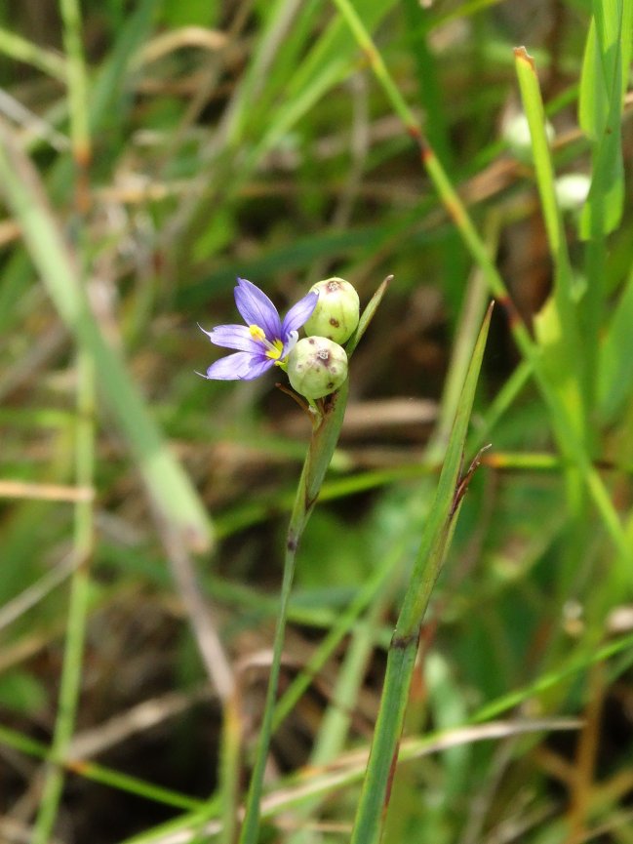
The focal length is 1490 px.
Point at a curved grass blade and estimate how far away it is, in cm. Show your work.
Location: (414, 614)
Edges: (363, 840), (488, 313)
Size in the image = √((488 - 363)² + (840 - 313)²) = 542 px
True size ≈ 4.7 cm
Distance from the camera = focal length · true size / size in the image = 1490 · 4.7 / 542 = 12.9 cm
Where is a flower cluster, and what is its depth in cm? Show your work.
Location: (283, 337)
Edges: (213, 342), (355, 327)
Size in the image = √((355 - 213)² + (342 - 327)²) = 143 px
True size ≈ 1.3 cm
Distance from the camera = focal length · true size / size in the image = 1490 · 1.3 / 143 = 13.5 cm
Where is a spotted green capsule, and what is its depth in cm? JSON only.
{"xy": [317, 367], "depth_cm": 12.5}
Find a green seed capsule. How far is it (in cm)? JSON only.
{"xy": [334, 310], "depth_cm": 13.1}
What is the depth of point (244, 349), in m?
0.141
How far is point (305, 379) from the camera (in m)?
0.126
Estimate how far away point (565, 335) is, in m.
0.181
